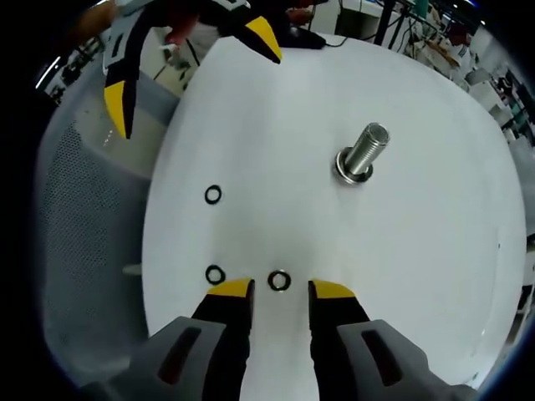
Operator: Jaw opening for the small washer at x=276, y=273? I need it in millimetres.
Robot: 19 mm
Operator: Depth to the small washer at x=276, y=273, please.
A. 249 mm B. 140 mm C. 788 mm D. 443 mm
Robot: B.
